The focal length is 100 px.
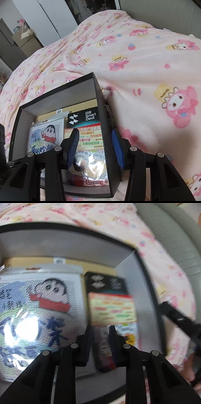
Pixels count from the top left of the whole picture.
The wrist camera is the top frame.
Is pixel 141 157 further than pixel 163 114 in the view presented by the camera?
No

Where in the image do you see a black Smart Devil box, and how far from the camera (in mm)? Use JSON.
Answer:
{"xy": [87, 117], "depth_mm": 220}

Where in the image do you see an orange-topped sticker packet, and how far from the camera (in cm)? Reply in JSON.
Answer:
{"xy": [90, 139], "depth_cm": 18.6}

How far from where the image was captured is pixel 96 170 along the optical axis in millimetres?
146

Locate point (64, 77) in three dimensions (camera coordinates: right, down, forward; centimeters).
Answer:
(-15.6, -10.3, 38.9)

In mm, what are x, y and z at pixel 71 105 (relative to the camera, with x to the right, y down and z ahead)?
(-91, 16, 287)

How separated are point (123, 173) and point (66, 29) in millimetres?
1923

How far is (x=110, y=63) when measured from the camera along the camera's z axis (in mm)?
302

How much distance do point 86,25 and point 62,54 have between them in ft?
1.329

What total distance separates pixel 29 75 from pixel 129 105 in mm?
726

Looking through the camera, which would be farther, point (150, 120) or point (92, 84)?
point (92, 84)

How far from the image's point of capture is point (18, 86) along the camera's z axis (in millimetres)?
592

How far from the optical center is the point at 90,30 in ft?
1.980

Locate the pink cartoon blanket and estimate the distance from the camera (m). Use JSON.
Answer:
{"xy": [143, 62], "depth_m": 0.223}

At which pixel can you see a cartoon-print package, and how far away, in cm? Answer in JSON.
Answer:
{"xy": [46, 137], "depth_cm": 22.0}

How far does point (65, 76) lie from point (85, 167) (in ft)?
1.180

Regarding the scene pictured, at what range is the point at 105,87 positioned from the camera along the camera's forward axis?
0.277 m

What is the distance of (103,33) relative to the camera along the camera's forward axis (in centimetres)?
44.0

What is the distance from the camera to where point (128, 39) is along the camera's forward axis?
319 mm

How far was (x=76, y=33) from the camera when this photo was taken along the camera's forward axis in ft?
2.411
